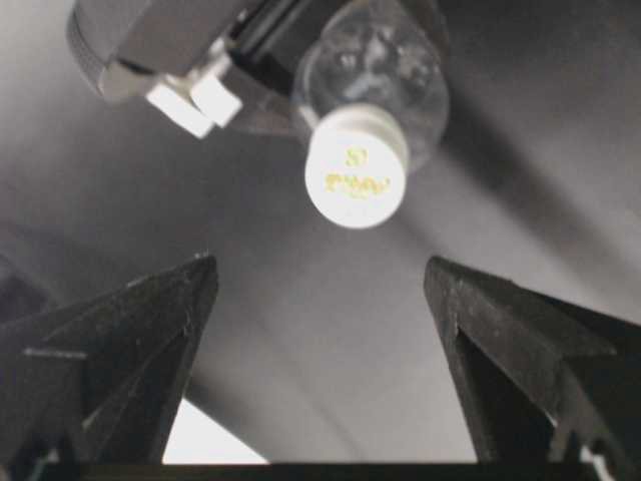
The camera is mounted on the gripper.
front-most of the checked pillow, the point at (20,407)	no checked pillow in view
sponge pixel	not found
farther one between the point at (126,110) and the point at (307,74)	point at (126,110)
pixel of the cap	(358,170)
